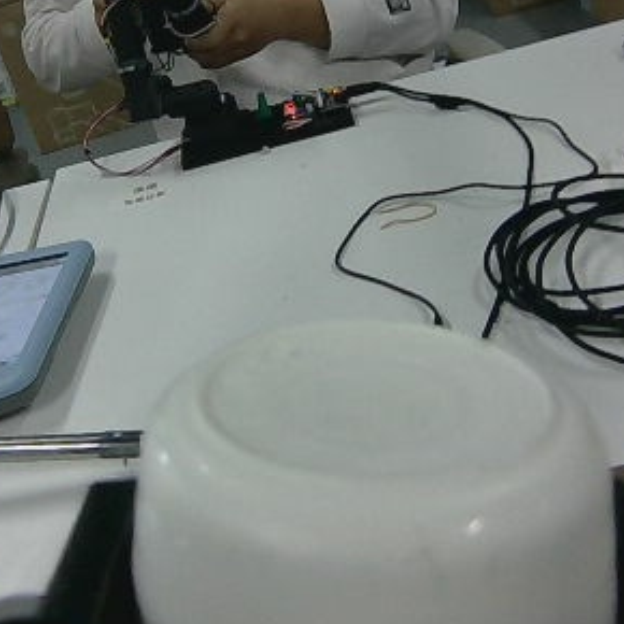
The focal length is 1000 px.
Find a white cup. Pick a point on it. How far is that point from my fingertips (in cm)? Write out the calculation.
Where the fingertips would meet: pixel (355, 526), depth ≈ 16.0 cm
White cup: pixel (375, 500), depth ≈ 10.3 cm
Ahead = object depth - fingertip depth = 10.3 - 16.0 = -5.7 cm
Right of the fingertips ≈ -0.2 cm
Down from the fingertips ≈ -2.3 cm
Straight-line distance = √(ahead² + right² + down²) = √((-5.7)² + (-0.2)² + (-2.3)²) = 6.1 cm
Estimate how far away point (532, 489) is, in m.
0.108
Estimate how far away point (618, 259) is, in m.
0.790
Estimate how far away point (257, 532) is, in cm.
10.4
